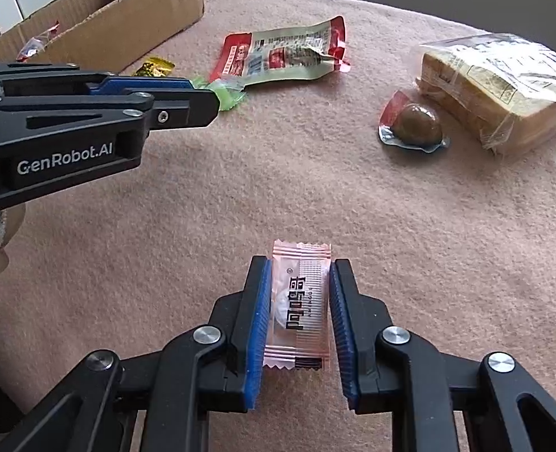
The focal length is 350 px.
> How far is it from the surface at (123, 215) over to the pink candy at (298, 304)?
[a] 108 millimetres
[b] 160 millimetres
a
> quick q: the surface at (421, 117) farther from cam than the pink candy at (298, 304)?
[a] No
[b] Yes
b
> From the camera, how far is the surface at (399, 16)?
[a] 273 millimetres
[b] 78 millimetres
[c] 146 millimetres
a
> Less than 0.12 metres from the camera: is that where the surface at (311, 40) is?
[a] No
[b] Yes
a
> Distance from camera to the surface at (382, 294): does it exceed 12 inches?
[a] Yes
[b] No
b
